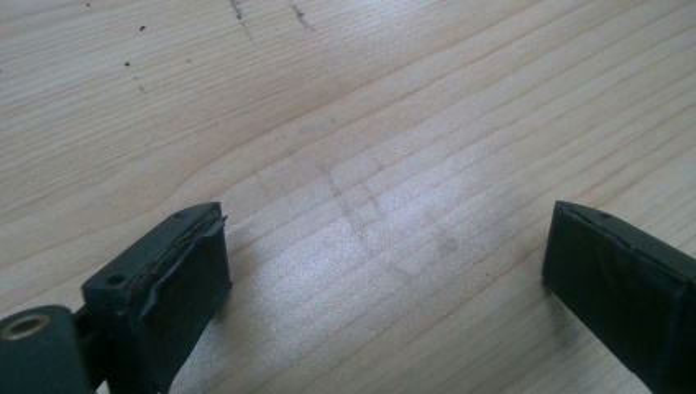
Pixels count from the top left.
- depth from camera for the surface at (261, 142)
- approximately 116 millimeters
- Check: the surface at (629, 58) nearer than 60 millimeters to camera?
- no
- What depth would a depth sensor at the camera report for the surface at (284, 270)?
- approximately 101 millimeters
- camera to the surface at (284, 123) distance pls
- approximately 119 millimeters
